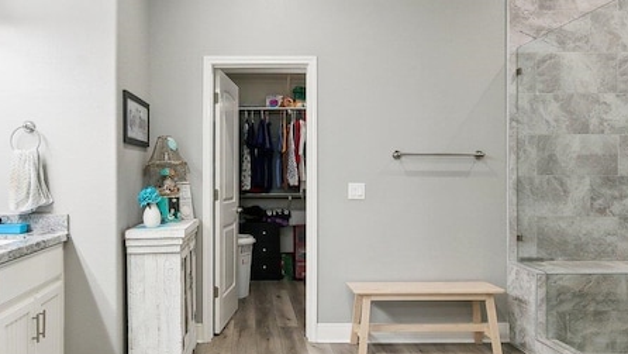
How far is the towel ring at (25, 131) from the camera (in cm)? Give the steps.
Endpoints: (9, 138), (41, 138)
Real size ≈ 18.0 cm
Size in the image = 41 − 9 = 32 px
Focal length ≈ 440 px
Depth = focal length × real size / size in the image = 440 × 18.0 / 32 = 247.5 cm
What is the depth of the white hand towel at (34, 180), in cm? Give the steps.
Endpoints: (22, 149), (31, 213)
Real size ≈ 34.4 cm
Size in the image = √((31 − 22)² + (213 − 149)²) = 65 px
Depth = focal length × real size / size in the image = 440 × 34.4 / 65 = 232.9 cm
